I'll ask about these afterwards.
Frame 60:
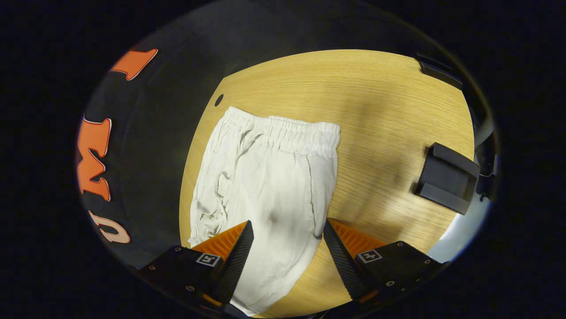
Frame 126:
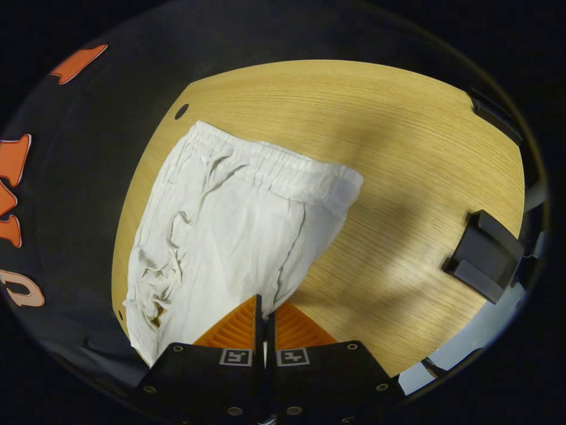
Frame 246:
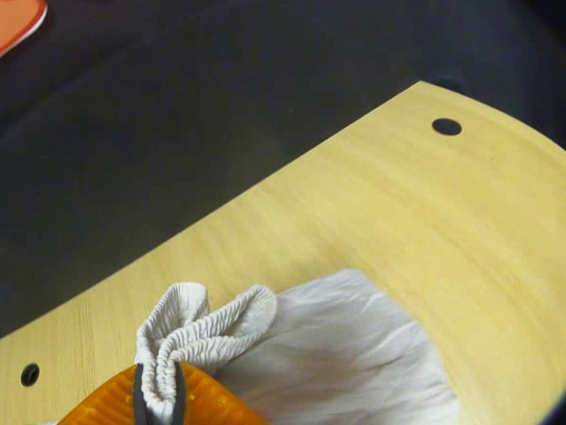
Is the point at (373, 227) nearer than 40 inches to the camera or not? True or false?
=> true
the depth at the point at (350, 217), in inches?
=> 16.8 inches
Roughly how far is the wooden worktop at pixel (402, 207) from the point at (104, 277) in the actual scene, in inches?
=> 17.8 inches
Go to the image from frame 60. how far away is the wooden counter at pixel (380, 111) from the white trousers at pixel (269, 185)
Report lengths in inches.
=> 6.7 inches
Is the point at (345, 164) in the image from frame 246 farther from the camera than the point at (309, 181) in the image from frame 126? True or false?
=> true
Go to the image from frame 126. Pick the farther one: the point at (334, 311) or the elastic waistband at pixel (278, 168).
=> the elastic waistband at pixel (278, 168)
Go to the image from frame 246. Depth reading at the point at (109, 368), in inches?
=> 12.4 inches
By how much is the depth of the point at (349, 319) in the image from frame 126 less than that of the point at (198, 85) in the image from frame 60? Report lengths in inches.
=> 12.0 inches
